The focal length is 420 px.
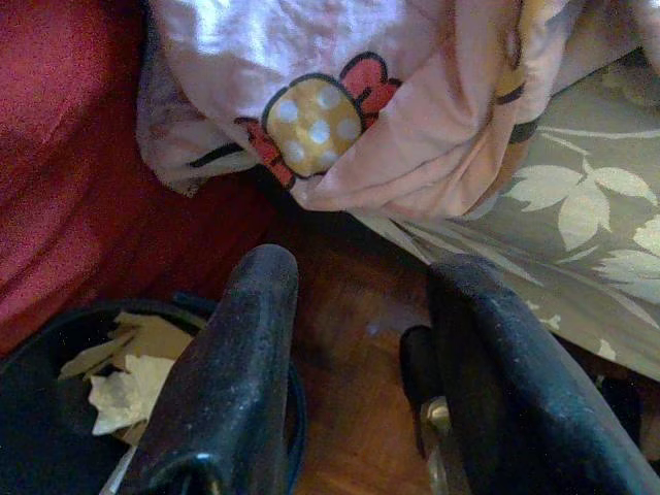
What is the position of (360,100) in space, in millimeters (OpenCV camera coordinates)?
(19, -92, 263)

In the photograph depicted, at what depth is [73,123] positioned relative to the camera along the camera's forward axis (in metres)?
0.29

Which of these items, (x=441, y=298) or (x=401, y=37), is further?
(x=401, y=37)

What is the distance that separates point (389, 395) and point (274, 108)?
1.670 feet

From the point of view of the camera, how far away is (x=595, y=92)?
243 mm

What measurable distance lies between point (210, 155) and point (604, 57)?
0.32 m

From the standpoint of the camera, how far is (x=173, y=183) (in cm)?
44.7

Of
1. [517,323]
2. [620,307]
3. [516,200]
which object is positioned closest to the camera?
[517,323]

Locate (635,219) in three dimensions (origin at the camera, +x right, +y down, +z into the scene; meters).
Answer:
(0.195, -0.018, 0.264)

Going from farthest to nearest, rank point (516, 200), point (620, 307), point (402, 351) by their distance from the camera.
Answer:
1. point (402, 351)
2. point (620, 307)
3. point (516, 200)

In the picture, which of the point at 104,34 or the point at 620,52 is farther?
the point at 104,34

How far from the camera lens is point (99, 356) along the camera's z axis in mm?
455

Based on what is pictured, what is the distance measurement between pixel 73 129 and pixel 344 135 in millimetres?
187

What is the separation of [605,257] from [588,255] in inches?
0.41

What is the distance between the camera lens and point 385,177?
259mm

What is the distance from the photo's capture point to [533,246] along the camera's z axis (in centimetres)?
31.2

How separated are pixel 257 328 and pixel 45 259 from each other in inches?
13.74

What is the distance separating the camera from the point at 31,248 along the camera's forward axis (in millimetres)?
319

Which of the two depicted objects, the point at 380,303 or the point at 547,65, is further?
the point at 380,303

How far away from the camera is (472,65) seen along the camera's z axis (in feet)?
0.66

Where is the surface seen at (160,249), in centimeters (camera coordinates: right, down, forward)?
(-19.4, 0.2, 48.2)

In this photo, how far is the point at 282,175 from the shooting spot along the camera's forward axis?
29.6cm

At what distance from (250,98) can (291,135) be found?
36mm
